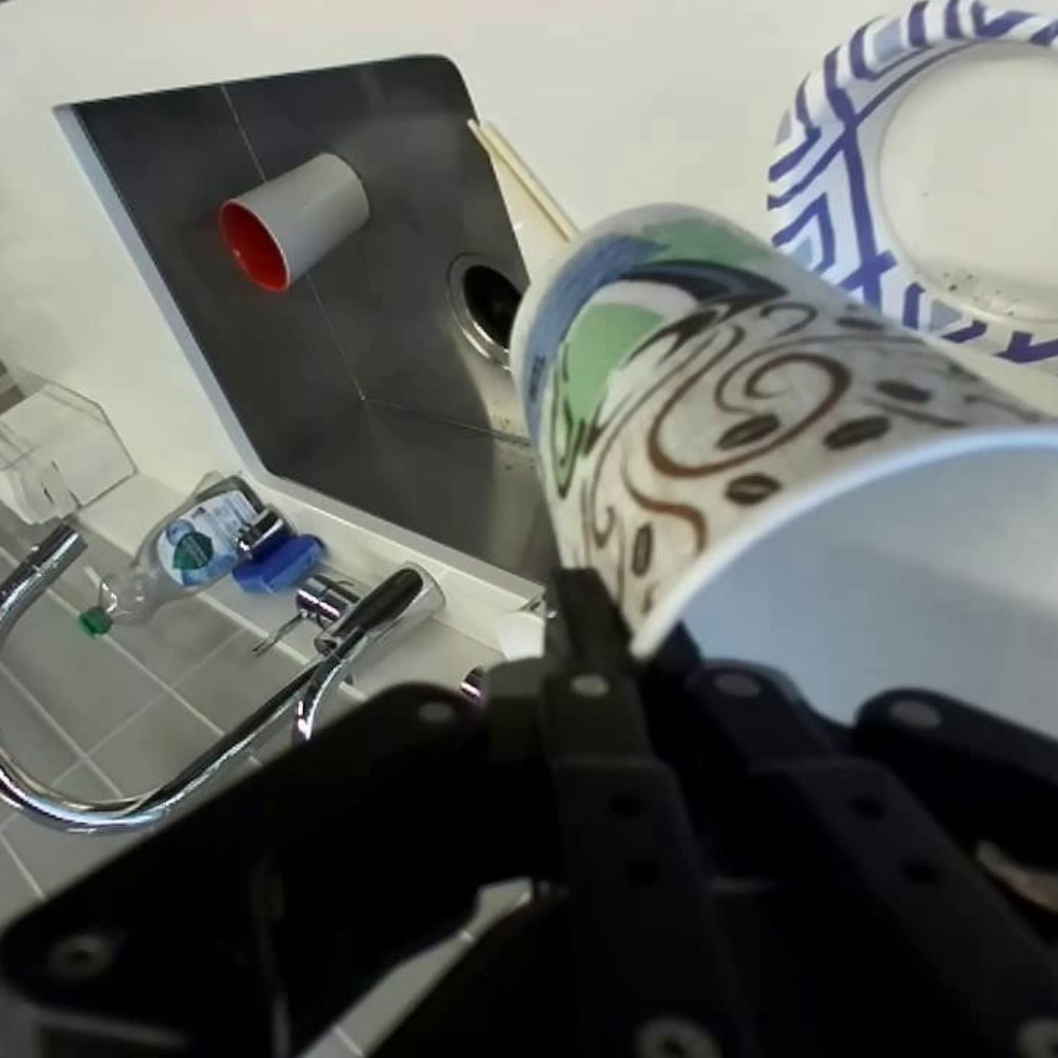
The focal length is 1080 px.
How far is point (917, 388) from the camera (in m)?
0.140
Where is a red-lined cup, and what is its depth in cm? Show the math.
Pixel: (304, 215)
Edge pixels: (232, 257), (364, 191)
Size in the image = √((364 - 232)² + (257 - 191)²) = 148 px
Physical size ≈ 13.5 cm
Distance = focal length × physical size / size in the image = 1080 × 13.5 / 148 = 98.5 cm
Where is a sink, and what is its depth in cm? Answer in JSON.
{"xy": [394, 456], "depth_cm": 114.9}
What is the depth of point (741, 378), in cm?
15.3
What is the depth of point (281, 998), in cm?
9.2
